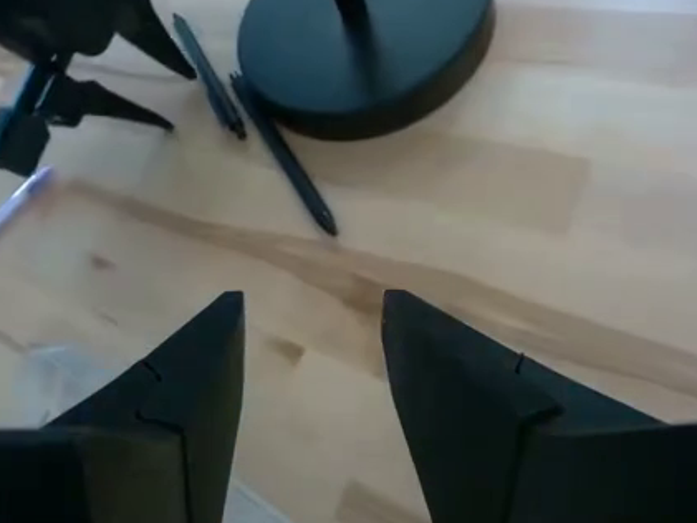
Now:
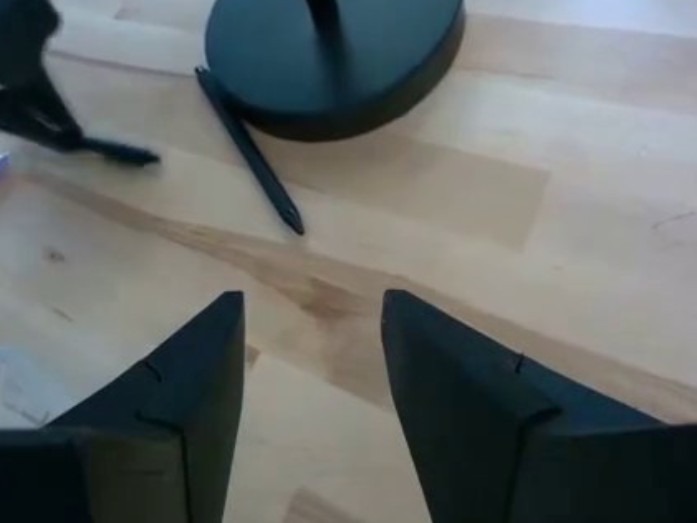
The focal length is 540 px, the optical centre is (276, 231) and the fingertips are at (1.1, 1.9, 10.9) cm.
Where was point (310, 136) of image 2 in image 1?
[343, 135]
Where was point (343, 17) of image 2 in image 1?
[372, 17]
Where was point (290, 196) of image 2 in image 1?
[322, 195]
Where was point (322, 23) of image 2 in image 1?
[351, 24]
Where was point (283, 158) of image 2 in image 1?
[316, 157]
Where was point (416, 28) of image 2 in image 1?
[445, 24]
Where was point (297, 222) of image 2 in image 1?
[328, 220]
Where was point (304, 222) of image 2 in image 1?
[336, 219]
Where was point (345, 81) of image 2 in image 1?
[376, 79]
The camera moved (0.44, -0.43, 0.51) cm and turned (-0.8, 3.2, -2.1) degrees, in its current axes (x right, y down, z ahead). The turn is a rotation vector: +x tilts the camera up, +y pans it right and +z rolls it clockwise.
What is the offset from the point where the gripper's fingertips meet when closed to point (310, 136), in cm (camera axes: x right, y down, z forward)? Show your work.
Match in image 1: (343, 135)
Lens distortion: small
Corrected for the turn = (343, 135) rotated by (0.8, -3.2, 2.1) degrees = (316, 130)
Parallax in x = 316 - 310 = 6 px, too small to triangulate
Depth by eye ~ 30.4 cm
Right of the camera = (x - centre x) * depth / focal length = (310 - 276) * 30.4 / 540 = 1.9 cm
Down from the camera = (y - centre y) * depth / focal length = (136 - 231) * 30.4 / 540 = -5.3 cm
Offset = (right, down, depth) - fingertips = (1.9, -5.3, 30.4) - (1.1, 1.9, 10.9) = (0.8, -7.2, 19.5) cm
Is that point where the fingertips would close? no
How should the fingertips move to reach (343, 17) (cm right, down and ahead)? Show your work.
Match in image 1: (372, 17)
Lens distortion: small
Corrected for the turn = (372, 17) rotated by (0.8, -3.2, 2.1) degrees = (349, 13)
Parallax in x = 349 - 343 = 6 px, too small to triangulate
Depth by eye ~ 30.6 cm
Right of the camera = (x - centre x) * depth / focal length = (343 - 276) * 30.6 / 540 = 3.8 cm
Down from the camera = (y - centre y) * depth / focal length = (17 - 231) * 30.6 / 540 = -12.1 cm
Offset = (right, down, depth) - fingertips = (3.8, -12.1, 30.6) - (1.1, 1.9, 10.9) = (2.7, -14.0, 19.7) cm
Is that point where the fingertips would close? no
